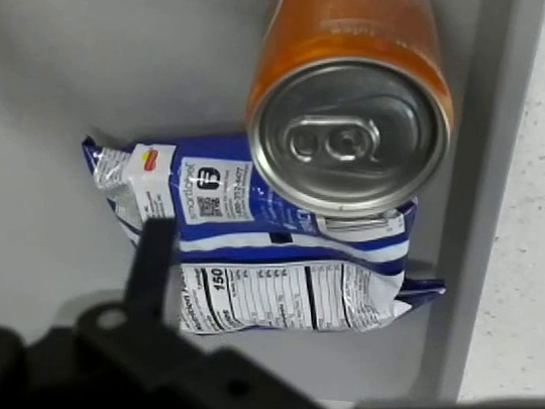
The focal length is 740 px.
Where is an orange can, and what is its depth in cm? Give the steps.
Location: (351, 100)
Endpoints: (258, 64), (441, 64)
Size in pixels = 441 - 258 = 183 px
Real size: about 4.6 cm
Depth = focal length * real size / size in pixels = 740 * 4.6 / 183 = 18.6 cm
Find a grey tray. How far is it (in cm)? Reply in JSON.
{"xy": [74, 14], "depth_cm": 29.9}
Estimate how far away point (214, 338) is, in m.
0.400
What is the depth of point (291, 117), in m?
0.189
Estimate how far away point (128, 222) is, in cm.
33.5
